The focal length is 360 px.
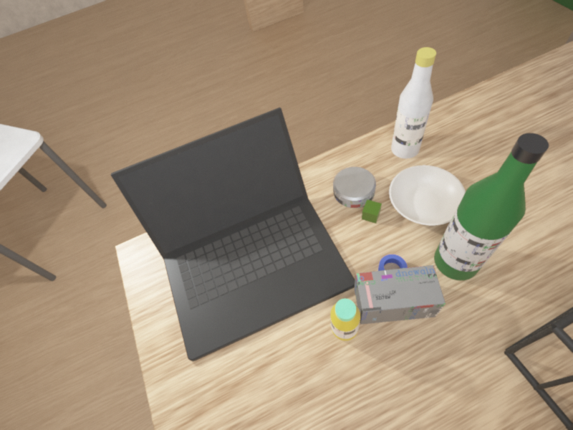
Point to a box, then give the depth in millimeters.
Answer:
(398,294), 547 millimeters

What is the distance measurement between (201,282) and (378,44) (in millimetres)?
1939

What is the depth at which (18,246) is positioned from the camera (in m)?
1.64

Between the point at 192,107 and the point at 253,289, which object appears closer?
the point at 253,289

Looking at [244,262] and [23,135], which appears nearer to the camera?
[244,262]

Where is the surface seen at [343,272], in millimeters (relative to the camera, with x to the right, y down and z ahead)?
(102, 103, 640)

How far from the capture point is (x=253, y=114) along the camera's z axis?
1.90m

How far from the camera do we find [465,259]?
554mm

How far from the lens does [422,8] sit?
87.12 inches

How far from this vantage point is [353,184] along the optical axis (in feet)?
2.33

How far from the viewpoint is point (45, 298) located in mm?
1474

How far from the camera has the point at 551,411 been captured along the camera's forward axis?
504 mm

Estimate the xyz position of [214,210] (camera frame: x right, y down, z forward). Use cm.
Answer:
(-13.8, -0.9, 68.6)

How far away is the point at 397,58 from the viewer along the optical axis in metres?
1.99

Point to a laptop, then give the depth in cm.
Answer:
[235,232], 71.3 cm

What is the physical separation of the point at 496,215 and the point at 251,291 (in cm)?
40.5

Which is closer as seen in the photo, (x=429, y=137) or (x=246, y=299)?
(x=246, y=299)

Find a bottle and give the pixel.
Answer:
[344, 319]

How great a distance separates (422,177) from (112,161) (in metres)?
1.64

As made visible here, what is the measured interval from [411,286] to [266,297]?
0.24 metres
